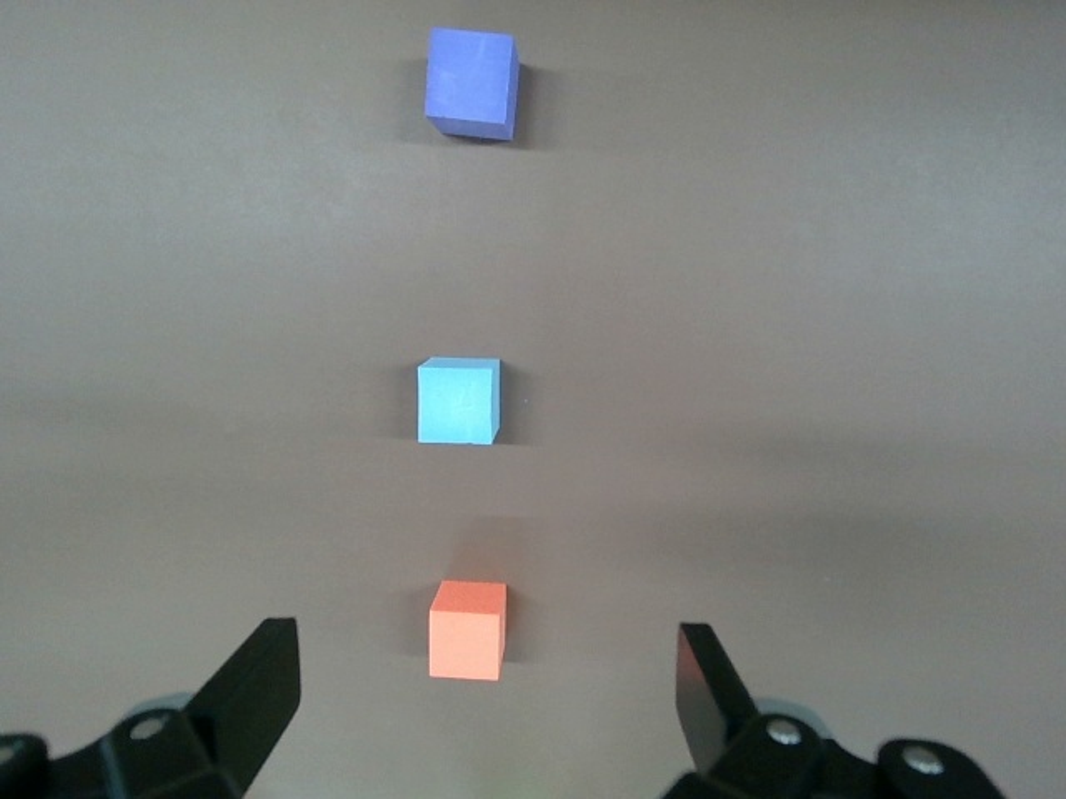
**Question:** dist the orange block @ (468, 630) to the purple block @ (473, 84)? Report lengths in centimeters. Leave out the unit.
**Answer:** 43.3

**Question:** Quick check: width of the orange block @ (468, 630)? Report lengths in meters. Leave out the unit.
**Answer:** 0.066

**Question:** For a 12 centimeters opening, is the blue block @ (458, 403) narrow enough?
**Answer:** yes

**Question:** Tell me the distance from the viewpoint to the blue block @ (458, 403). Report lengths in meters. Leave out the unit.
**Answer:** 0.494

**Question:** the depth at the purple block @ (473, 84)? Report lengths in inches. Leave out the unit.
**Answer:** 18.2

